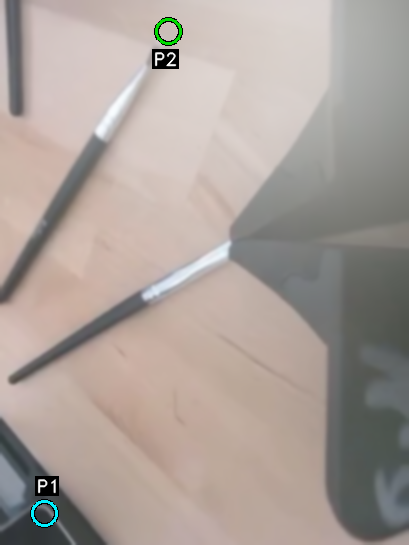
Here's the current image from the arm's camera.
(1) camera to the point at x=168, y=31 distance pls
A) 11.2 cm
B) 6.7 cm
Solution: A) 11.2 cm
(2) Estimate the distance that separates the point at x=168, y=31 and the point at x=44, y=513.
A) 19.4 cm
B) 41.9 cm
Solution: A) 19.4 cm
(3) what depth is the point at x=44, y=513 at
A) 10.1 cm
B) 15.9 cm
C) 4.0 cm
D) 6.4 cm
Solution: B) 15.9 cm
